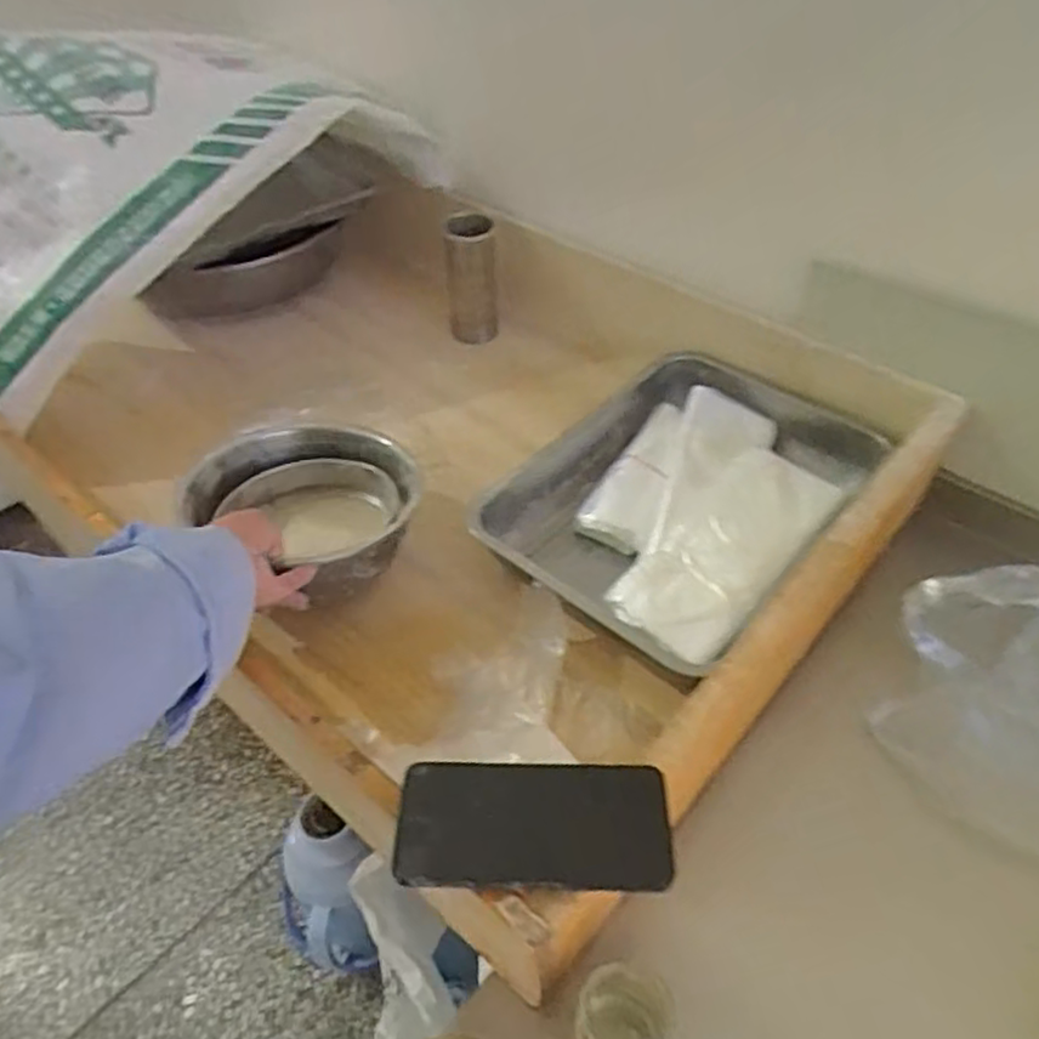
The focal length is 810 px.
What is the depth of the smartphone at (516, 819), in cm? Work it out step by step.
Edges: (396, 826), (672, 830)
Real size parallel to the image plane ~ 16.9 cm
Size in the image = sqrt((672 - 396)**2 + (830 - 826)**2) = 276 px
Distance = focal length * real size / size in the image = 810 * 16.9 / 276 = 49.6 cm
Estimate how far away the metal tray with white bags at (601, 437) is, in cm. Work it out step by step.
Edges: (764, 381), (572, 608)
Real size parallel to the image plane ~ 30.3 cm
Size in the image = sqrt((764 - 572)**2 + (608 - 381)**2) = 297 px
Distance = focal length * real size / size in the image = 810 * 30.3 / 297 = 82.6 cm
